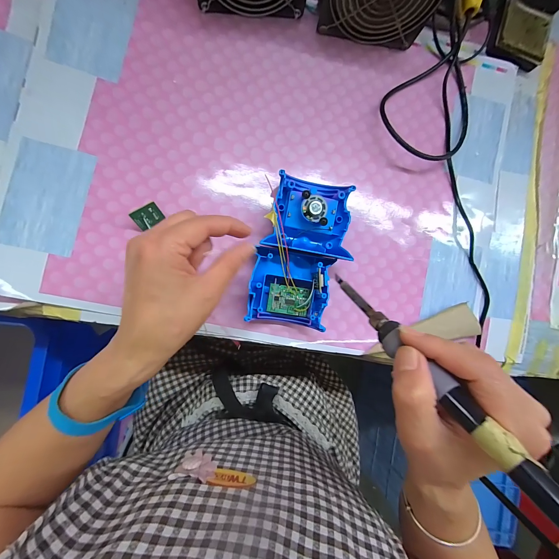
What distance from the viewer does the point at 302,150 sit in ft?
1.034

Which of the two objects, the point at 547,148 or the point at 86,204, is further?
the point at 547,148

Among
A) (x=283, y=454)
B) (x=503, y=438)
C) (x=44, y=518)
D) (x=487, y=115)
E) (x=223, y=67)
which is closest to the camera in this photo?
(x=503, y=438)

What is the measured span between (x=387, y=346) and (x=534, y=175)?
0.361 meters

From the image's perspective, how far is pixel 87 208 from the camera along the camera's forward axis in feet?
0.912

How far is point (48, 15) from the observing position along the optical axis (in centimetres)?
27.5

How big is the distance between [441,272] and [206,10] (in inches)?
16.04

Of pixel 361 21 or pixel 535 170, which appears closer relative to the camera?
pixel 361 21

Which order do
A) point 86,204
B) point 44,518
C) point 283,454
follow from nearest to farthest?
1. point 44,518
2. point 283,454
3. point 86,204

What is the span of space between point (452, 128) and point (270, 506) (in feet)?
1.442

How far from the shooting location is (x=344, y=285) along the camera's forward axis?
0.230 meters

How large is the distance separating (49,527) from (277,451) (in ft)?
0.544

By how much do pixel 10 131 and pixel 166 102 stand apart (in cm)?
15.4

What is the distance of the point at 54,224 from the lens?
0.273 m

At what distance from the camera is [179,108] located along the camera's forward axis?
298 mm

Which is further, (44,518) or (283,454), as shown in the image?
(283,454)

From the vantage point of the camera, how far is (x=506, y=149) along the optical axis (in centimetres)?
34.9

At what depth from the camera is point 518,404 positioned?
0.139 m

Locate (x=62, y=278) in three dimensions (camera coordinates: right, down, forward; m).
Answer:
(-0.217, -0.001, 0.269)

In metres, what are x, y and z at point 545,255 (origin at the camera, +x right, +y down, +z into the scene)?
(0.349, -0.031, 0.353)

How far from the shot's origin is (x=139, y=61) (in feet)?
0.964

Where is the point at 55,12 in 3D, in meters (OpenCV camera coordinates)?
(-0.230, -0.275, 0.276)

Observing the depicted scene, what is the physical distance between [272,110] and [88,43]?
0.661ft
